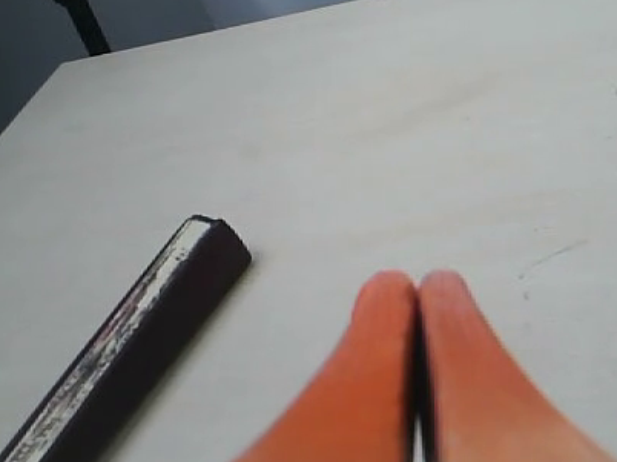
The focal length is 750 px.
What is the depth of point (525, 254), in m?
0.38
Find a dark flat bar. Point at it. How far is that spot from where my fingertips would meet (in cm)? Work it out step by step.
Where the fingertips would meet: pixel (417, 331), depth: about 12.0 cm
Dark flat bar: pixel (105, 379), depth: about 34.7 cm
Forward = object depth - fingertip depth = 34.7 - 12.0 = 22.7 cm
Right of the fingertips: about -13.9 cm
Down from the fingertips: about 8.2 cm
Straight-line distance = sqrt(forward^2 + right^2 + down^2) = sqrt(22.7^2 + (-13.9)^2 + 8.2^2) = 27.9 cm
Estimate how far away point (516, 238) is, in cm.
38.8
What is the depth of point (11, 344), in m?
0.42
